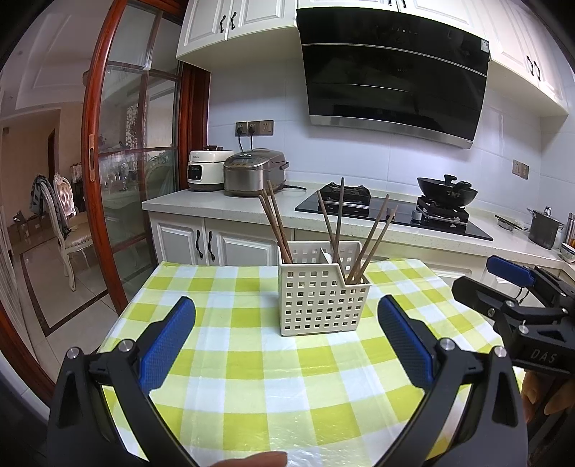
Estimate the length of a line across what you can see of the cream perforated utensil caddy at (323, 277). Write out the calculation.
Actual span ≈ 16.1 cm
Endpoints: (322, 241), (326, 332)
Apparent span = √((326 − 322)² + (332 − 241)²) = 91 px
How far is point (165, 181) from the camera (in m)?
1.291
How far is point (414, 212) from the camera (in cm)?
69.6
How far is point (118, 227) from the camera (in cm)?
94.9
